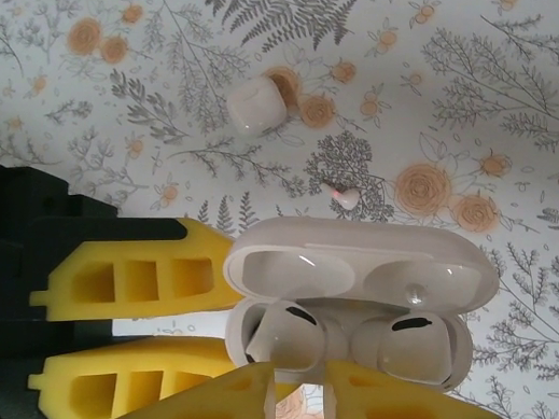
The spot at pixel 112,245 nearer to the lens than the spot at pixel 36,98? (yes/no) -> Yes
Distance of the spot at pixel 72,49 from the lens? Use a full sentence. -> The camera depth at the spot at pixel 72,49 is 43 cm.
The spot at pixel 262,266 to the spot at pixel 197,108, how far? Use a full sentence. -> Measured point to point, the spot at pixel 262,266 and the spot at pixel 197,108 are 31 cm apart.
